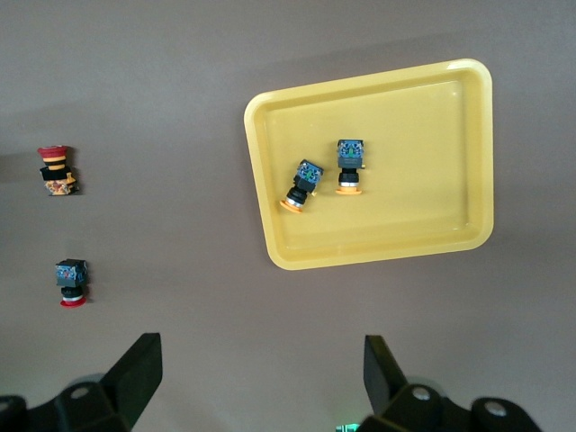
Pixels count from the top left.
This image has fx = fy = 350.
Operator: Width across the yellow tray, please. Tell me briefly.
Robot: 0.336 meters or so.
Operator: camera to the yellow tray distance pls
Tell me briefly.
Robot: Somewhere near 0.501 meters.
